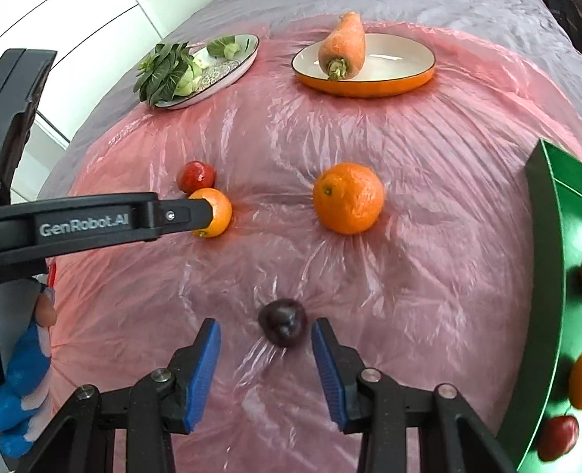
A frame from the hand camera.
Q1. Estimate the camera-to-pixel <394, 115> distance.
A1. 204 millimeters

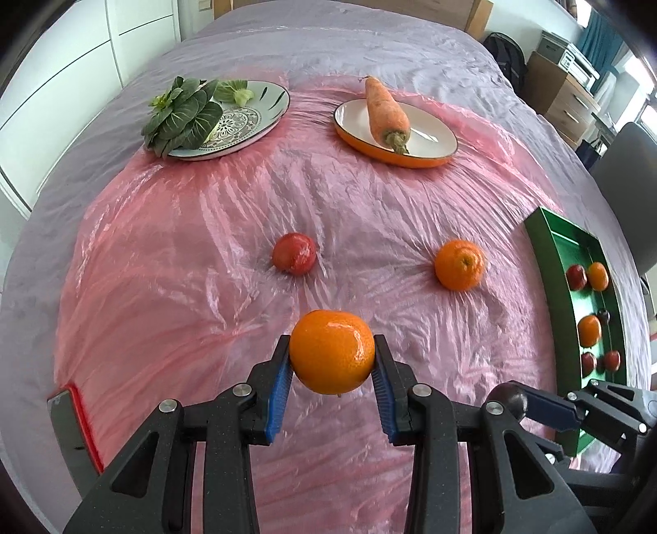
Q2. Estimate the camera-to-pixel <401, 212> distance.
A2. 226 millimeters

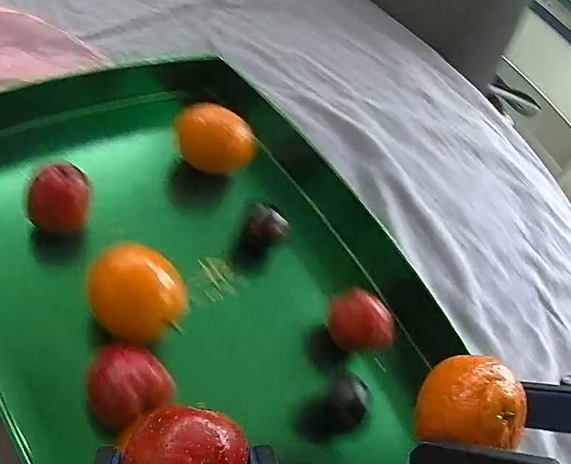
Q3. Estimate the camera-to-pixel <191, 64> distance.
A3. 308 millimeters

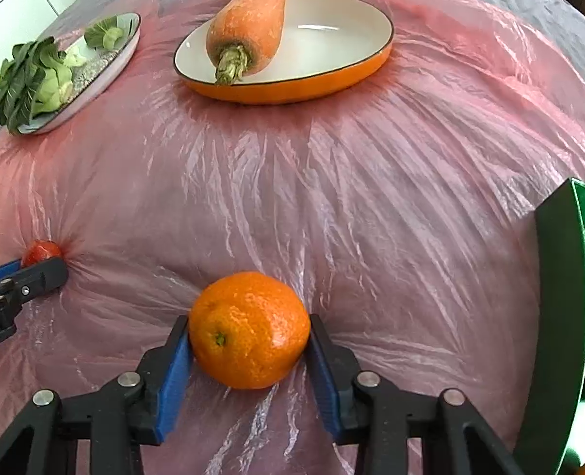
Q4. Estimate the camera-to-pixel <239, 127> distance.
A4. 164 millimeters

